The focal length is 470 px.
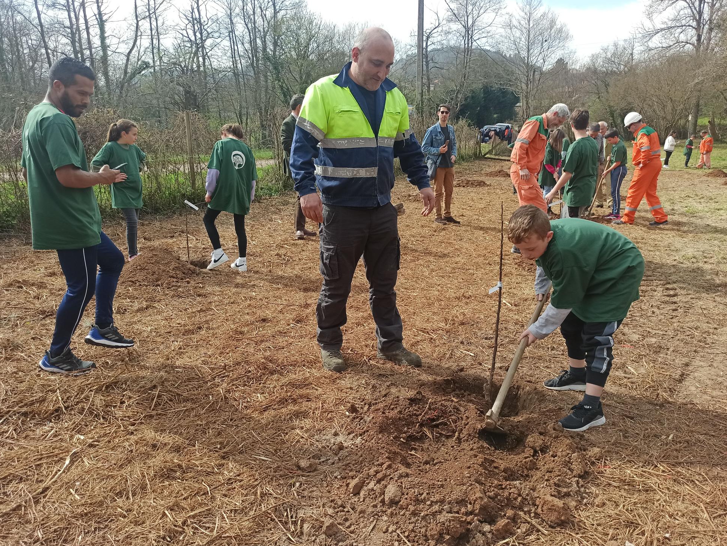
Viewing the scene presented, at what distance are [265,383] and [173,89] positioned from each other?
20997 mm

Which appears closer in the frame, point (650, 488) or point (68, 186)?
point (650, 488)

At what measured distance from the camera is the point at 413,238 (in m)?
8.04

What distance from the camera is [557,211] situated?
10.3 m

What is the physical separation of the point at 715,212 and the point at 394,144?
9.34 meters

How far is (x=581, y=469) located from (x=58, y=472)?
277 cm

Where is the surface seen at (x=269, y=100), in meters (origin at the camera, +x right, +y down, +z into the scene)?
(-4.68, -8.65, 23.79)

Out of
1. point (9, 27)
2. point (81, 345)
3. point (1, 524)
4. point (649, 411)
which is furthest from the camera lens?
point (9, 27)

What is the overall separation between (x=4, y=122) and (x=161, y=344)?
23.0 ft

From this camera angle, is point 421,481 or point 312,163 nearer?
point 421,481

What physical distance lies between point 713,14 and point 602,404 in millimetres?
36496

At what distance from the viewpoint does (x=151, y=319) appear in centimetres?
460

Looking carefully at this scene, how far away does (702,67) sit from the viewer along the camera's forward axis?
77.6 feet

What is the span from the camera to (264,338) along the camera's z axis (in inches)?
166

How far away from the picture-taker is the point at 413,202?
37.5 ft

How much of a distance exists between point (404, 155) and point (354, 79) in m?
0.71

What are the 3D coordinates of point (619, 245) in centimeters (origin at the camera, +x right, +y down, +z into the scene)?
(149, -16, 277)

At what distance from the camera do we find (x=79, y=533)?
2124mm

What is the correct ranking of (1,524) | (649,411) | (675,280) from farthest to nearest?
1. (675,280)
2. (649,411)
3. (1,524)

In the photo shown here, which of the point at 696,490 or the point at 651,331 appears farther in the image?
the point at 651,331

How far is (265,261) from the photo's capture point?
6.70 meters

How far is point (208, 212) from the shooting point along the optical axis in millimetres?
6094

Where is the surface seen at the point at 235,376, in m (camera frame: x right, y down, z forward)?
(-0.95, 0.77, 3.51)
